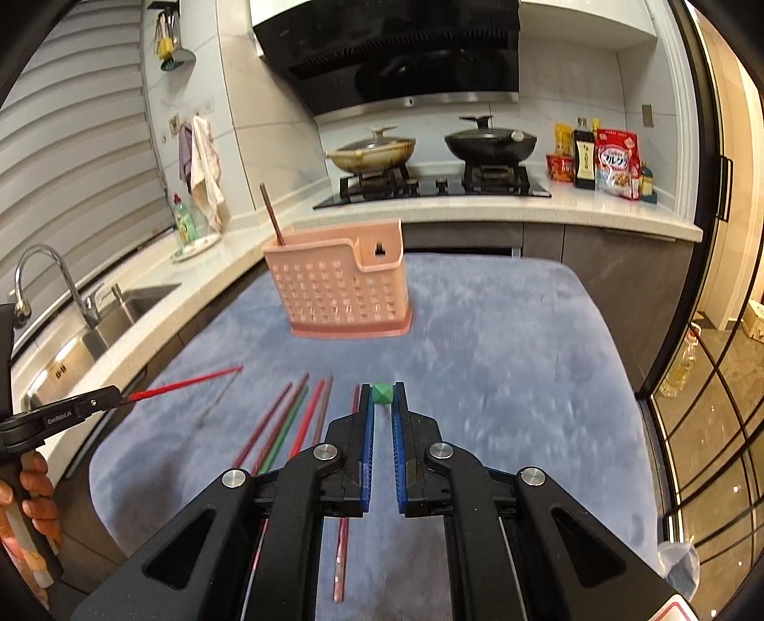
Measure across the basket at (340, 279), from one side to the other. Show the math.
True size ≈ 15.9 cm
Opposite edges: (331, 226), (343, 337)
Size in pixels = √((343 − 331)² + (337 − 226)²) = 112 px
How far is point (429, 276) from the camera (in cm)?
53.4
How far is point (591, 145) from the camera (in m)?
0.69
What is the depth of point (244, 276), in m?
0.68
